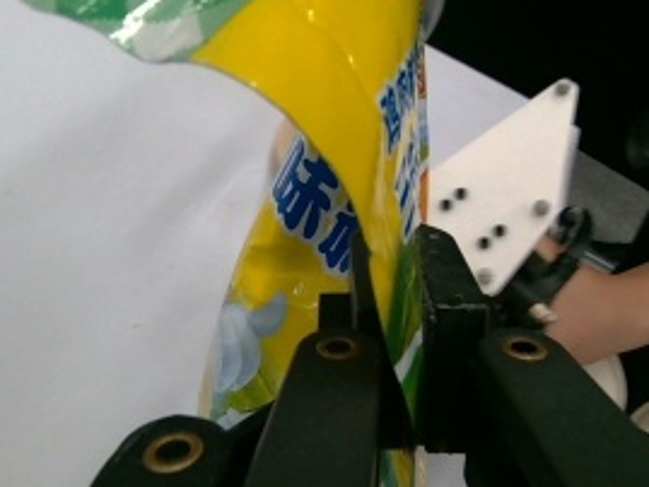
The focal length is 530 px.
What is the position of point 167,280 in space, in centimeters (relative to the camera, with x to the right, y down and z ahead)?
(-9.0, 2.2, 30.6)

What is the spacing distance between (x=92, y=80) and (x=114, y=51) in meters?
0.037

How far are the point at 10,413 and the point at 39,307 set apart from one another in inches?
2.21

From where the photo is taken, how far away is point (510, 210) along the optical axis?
0.607 feet

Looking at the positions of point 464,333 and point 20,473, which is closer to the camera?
point 464,333

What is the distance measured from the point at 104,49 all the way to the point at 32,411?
0.272 metres

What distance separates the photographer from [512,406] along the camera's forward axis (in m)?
0.064

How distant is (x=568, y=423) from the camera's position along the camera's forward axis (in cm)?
5.9

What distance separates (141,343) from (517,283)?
7.66 inches

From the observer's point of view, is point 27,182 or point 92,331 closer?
point 92,331

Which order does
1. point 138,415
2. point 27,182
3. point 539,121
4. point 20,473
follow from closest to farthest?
point 539,121
point 20,473
point 138,415
point 27,182

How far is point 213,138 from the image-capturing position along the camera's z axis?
38.0cm

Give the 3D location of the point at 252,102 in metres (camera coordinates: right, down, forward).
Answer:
(-0.056, -0.109, 0.412)

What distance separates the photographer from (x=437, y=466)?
11.34 inches

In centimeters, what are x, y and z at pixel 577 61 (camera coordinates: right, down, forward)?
(52.5, -37.7, 107.0)

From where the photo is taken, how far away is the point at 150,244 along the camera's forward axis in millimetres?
317

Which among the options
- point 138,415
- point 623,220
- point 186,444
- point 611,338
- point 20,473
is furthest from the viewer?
point 623,220

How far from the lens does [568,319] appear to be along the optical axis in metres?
0.273

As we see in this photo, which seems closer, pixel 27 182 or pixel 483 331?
pixel 483 331

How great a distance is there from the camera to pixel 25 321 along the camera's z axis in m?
0.272

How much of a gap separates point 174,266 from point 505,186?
201 mm

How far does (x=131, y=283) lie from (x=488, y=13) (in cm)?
104.2

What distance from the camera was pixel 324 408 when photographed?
64 millimetres
